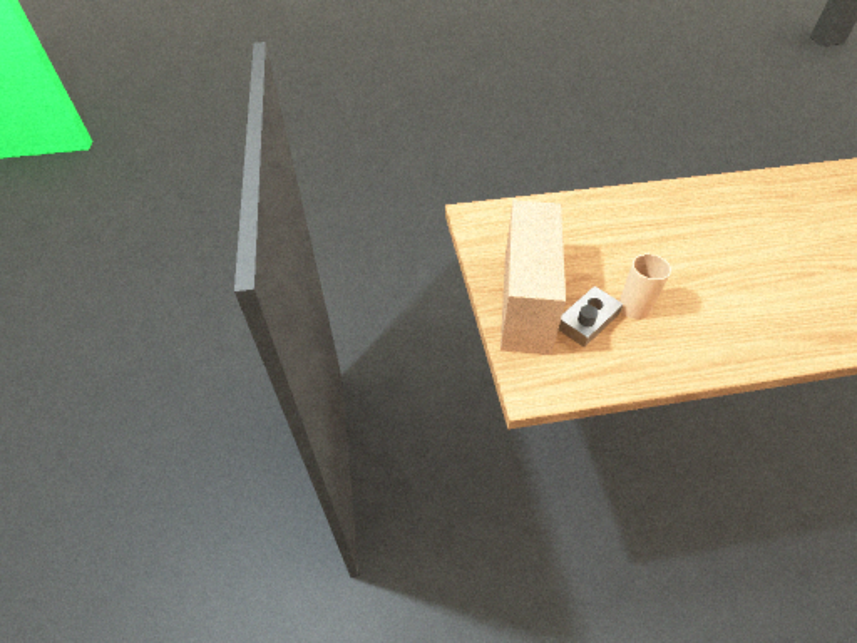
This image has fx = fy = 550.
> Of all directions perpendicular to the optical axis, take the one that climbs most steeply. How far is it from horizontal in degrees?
40
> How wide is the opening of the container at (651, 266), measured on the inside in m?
0.061
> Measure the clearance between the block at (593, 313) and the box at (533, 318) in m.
0.009
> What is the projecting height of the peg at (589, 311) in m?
0.023
